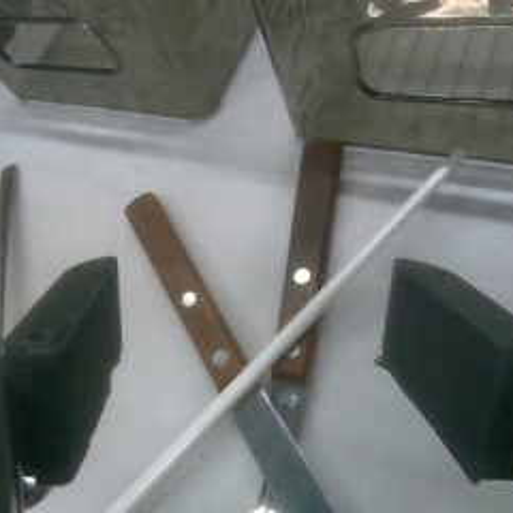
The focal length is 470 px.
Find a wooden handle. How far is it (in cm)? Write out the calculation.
Location: (169, 257)
Edges: (169, 298), (202, 281)
Span in pixels = √((202 − 169)² + (298 − 281)²) = 37 px
True span ≈ 1.5 cm
Depth = focal length × true span ÷ span in pixels = 470 × 1.5 ÷ 37 = 19.1 cm
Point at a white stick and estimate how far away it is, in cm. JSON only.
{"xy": [246, 379], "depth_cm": 15.8}
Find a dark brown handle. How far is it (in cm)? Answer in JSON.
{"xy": [319, 165], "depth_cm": 18.6}
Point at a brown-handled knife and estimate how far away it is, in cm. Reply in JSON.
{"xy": [291, 482], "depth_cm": 14.2}
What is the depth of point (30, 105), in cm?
29.0
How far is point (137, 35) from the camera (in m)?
0.188
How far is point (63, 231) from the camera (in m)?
0.234
